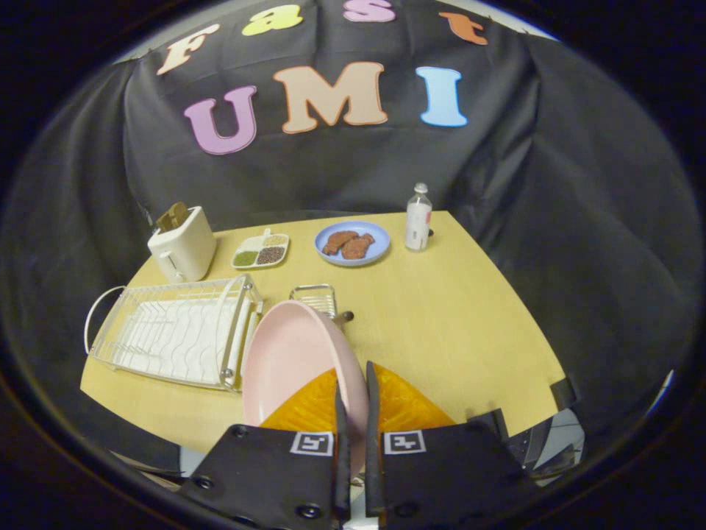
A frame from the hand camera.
1. Now find how far the surface at x=442, y=225 is from the surface at x=340, y=272. Use a full sentence.
A straight line from the surface at x=340, y=272 to the surface at x=442, y=225 would be 36.9 centimetres long.
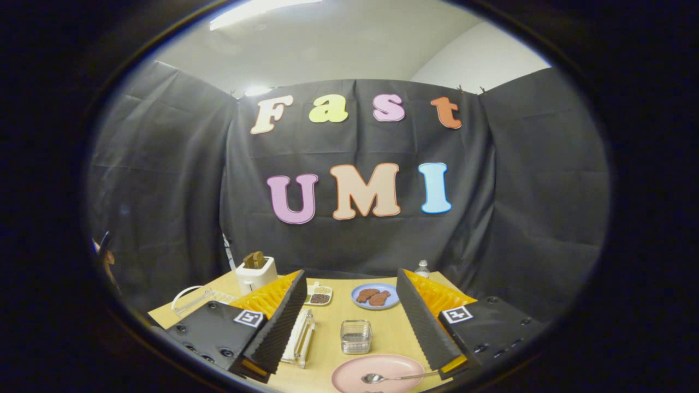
2. Now find how far the surface at x=269, y=96 is from the surface at x=413, y=131. Use a full sentence.
A straight line from the surface at x=413, y=131 to the surface at x=269, y=96 would be 100.9 centimetres long.
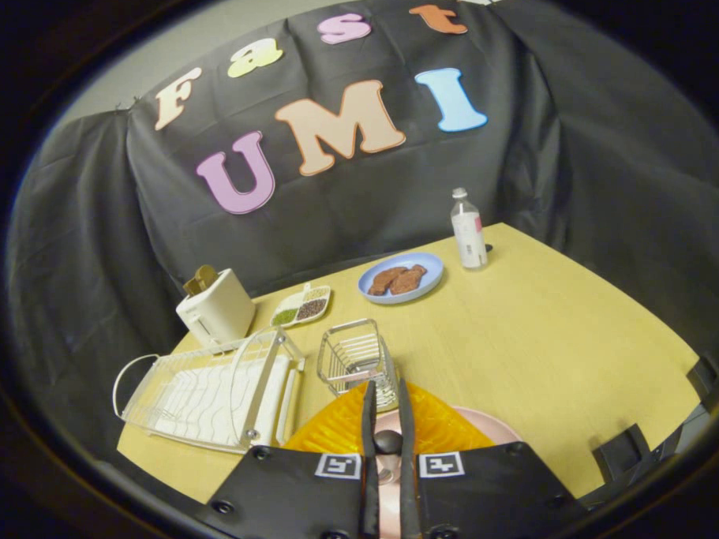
3. Now find how far the surface at x=322, y=146 is from the surface at x=340, y=138. Use a full sentence.
A straight line from the surface at x=340, y=138 to the surface at x=322, y=146 would be 6.5 centimetres long.
